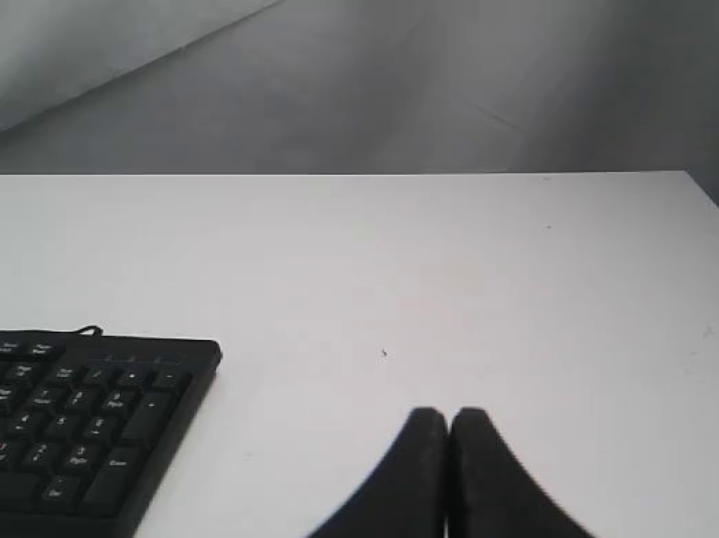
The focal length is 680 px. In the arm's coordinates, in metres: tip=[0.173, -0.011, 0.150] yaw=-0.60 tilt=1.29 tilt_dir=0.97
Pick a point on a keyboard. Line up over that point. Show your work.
Keyboard: pixel (103, 418)
Going straight down, the gripper lands: below the picture
Error right in the picture ≈ -0.169 m
Error up in the picture ≈ 0.167 m
Picture right, in the arm's axes = (cos(yaw), sin(yaw)) = (cos(-0.60), sin(-0.60)) = (0.825, -0.565)
Picture up, in the arm's axes = (-sin(yaw), cos(yaw)) = (0.565, 0.825)
Move = error right × picture right + error up × picture up = -0.169 × (0.825, -0.565) + 0.167 × (0.565, 0.825) = (-0.045, 0.233) m
Goal = tip + move = (0.173, -0.011) + (-0.045, 0.233) = (0.128, 0.222) m
Length of the move = √((-0.045)² + 0.233²) = 0.237 m
Lined up before moving (within 0.02 m)? 0.237 ≥ 0.02, so no
